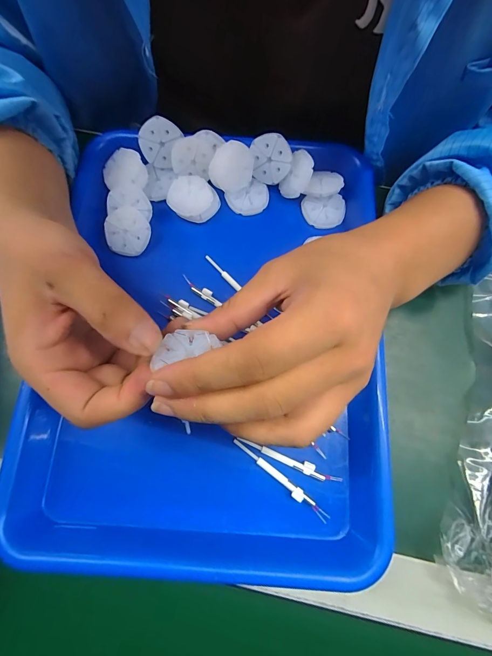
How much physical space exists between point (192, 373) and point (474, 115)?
277 millimetres

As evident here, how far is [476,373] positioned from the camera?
256 millimetres

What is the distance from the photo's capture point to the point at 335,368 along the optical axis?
5.99 inches

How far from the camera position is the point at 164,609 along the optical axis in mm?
475

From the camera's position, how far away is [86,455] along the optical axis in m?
0.23

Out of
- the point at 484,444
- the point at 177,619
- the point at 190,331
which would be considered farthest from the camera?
the point at 177,619

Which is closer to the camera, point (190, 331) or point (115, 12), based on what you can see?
point (190, 331)

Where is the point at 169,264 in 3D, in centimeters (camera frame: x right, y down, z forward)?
(-6.5, -5.3, 27.1)

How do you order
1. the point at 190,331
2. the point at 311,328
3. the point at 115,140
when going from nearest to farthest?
the point at 311,328 → the point at 190,331 → the point at 115,140

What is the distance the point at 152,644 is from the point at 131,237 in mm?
547

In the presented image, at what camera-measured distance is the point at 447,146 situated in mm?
221

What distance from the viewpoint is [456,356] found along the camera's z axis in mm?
265

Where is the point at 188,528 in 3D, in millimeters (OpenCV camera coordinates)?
(-40, 137, 221)

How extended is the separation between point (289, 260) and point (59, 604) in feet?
1.99

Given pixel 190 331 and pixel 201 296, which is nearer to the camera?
pixel 190 331

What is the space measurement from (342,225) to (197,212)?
0.419ft

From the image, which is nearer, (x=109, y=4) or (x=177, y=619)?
(x=109, y=4)

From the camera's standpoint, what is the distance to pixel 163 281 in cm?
26.5

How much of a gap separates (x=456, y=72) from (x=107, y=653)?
0.73 meters

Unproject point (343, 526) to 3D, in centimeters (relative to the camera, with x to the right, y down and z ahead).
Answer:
(6.7, 13.6, 22.1)

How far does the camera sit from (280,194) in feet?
0.95

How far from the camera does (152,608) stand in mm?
476
